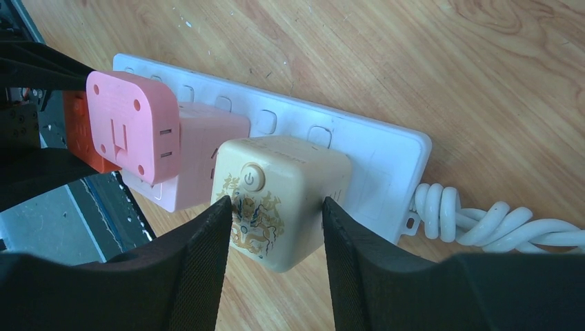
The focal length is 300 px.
The horizontal direction the pink adapter near x=159, y=136 must move in the image to reach the white power strip near x=386, y=148 is right.
direction to move the cream cube plug near x=279, y=172 to reach the pink adapter near x=159, y=136, left or right: left
